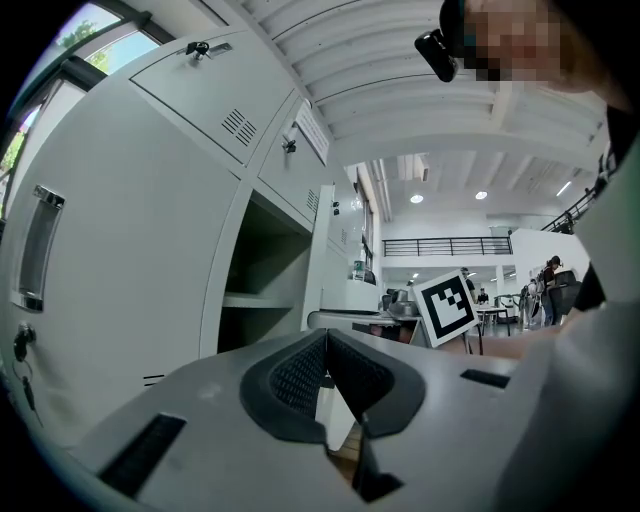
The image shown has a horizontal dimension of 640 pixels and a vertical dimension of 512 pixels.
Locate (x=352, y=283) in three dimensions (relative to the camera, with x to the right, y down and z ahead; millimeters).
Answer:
(149, 136, 744)

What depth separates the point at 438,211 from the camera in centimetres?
519.0

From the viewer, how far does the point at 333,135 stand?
1.485 metres

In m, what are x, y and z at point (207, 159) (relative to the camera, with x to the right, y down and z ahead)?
(-0.176, -0.149, 0.175)

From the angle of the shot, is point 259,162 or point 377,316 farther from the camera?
point 259,162

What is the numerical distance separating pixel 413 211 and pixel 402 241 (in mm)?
1378

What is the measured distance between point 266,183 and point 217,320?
0.274m

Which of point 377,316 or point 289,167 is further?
point 289,167

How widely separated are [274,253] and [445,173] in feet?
18.474

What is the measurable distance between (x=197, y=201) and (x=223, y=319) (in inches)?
22.76

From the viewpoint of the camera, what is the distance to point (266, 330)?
18.75 inches

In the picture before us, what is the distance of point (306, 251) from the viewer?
48.5cm

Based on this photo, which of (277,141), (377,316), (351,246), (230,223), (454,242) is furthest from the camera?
(454,242)

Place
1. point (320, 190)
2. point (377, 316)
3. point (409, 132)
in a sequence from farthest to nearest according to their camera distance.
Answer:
point (409, 132), point (320, 190), point (377, 316)

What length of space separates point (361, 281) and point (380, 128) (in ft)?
5.336

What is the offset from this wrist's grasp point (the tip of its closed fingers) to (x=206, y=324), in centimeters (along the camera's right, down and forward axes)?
(-17.9, 4.7, 7.0)

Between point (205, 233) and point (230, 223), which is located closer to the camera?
point (205, 233)

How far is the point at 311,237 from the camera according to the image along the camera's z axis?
476mm

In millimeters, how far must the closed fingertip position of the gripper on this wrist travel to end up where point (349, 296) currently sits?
647

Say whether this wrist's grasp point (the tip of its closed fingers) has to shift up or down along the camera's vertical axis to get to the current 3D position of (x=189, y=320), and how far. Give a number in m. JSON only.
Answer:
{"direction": "down", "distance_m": 0.034}

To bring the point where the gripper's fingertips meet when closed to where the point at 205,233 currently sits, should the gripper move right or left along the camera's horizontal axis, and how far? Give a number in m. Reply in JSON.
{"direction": "left", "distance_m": 0.178}

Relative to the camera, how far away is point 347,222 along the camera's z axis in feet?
2.526

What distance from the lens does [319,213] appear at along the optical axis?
49.4cm

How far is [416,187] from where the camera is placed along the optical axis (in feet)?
15.366

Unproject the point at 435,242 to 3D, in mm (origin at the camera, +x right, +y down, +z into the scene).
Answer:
(4612, -570, 5360)

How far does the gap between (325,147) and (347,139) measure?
4.280ft

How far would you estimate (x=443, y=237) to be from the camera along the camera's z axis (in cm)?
515.8
